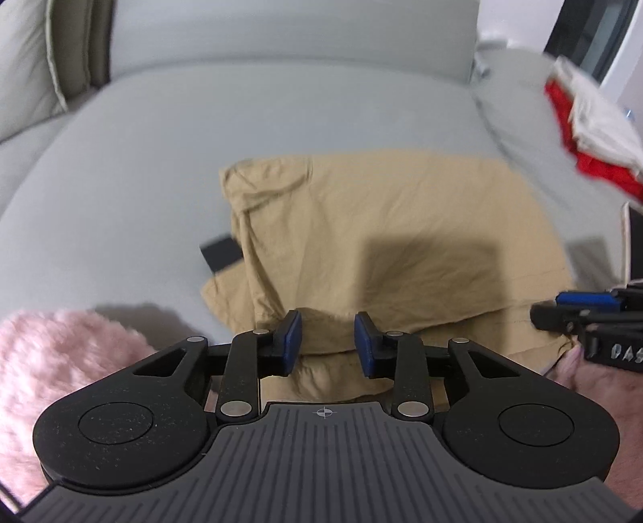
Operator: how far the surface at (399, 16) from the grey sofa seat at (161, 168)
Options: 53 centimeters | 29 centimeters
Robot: 53 centimeters
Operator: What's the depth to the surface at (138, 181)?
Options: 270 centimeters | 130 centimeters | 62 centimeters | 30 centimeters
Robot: 30 centimeters
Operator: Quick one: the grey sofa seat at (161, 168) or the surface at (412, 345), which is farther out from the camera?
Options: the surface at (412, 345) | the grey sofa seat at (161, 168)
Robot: the grey sofa seat at (161, 168)
